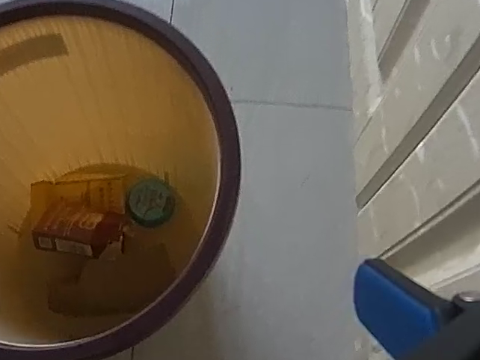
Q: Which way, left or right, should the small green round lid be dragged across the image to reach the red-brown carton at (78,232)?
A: left
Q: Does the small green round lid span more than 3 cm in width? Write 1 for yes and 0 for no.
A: 1
